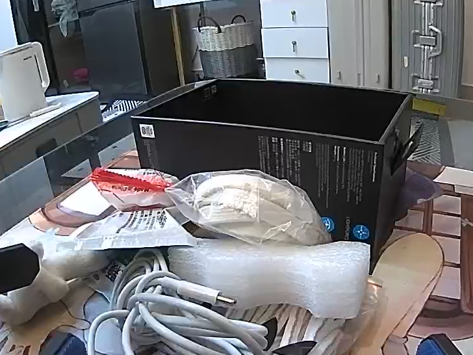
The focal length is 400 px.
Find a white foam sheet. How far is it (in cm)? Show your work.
Position in the image: (271, 274)
Edges: (267, 305), (268, 242)
Apparent span = √((268 - 267)² + (305 - 242)²) = 63 px
Physical span ≈ 2.6 cm
Distance = focal length · physical span / apparent span = 400 · 2.6 / 63 = 16.5 cm
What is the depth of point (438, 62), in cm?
157.9
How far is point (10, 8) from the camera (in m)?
2.32
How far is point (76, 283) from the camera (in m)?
0.23
